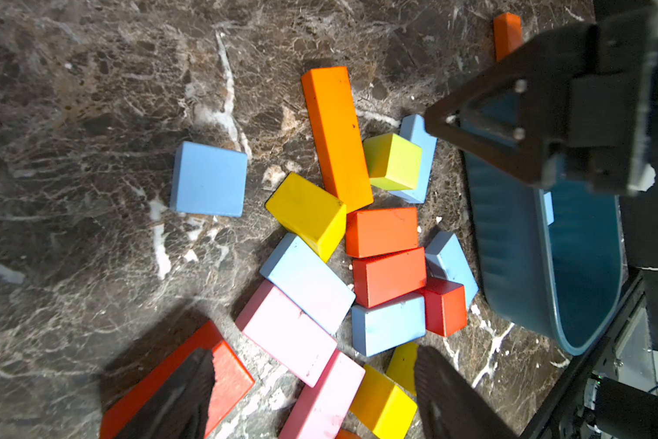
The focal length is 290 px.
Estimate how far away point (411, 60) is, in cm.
24.8
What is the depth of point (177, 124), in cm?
15.5
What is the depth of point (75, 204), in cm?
13.2
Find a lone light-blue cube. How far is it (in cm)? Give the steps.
Location: (209, 179)
Edges: (172, 175), (245, 183)
Apparent span = sqrt((245 - 172)**2 + (183 - 175)**2) = 73 px
Actual span ~ 3.2 cm
Distance from the camera = focal length * actual span / apparent span = 290 * 3.2 / 73 = 12.7 cm
